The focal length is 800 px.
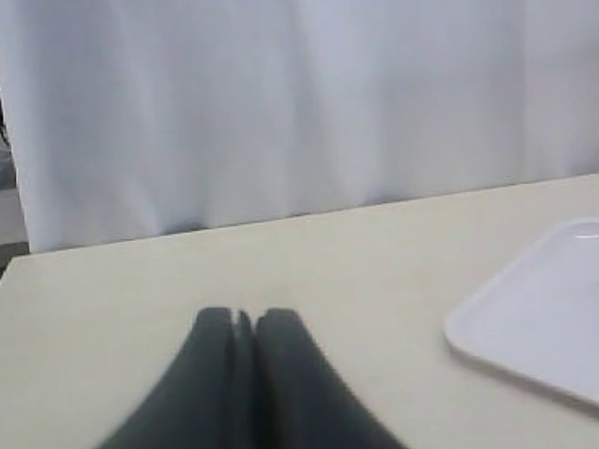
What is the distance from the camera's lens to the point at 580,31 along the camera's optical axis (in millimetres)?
661

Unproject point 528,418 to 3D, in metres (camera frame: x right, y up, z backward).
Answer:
(0.124, -0.106, -0.452)

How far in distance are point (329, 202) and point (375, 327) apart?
0.196 metres

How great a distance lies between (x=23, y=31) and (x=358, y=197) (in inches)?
12.60

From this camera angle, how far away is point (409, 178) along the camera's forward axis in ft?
2.356

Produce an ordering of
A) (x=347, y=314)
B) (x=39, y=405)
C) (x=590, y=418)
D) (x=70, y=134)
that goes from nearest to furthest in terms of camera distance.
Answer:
(x=590, y=418)
(x=39, y=405)
(x=347, y=314)
(x=70, y=134)

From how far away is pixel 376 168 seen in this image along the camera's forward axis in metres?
0.712

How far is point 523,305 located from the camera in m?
0.550

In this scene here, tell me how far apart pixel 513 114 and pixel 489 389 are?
29.5 cm

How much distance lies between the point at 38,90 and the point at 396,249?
32.6cm

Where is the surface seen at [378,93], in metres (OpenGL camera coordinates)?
(0.067, 0.111, -0.677)

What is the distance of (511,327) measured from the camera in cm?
52.8

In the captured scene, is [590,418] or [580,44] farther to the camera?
[580,44]

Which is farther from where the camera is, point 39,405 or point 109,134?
point 109,134

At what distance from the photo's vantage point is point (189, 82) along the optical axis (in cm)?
66.4

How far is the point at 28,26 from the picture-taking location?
636 mm

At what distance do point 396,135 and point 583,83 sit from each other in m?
0.160

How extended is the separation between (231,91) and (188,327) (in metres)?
0.206

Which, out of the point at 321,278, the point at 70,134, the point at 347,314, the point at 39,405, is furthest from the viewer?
the point at 70,134

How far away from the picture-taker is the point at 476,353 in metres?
0.501

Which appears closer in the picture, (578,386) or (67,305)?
(578,386)

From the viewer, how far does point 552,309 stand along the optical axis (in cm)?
54.1

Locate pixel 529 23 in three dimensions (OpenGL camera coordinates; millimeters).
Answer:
(186, 163, -655)
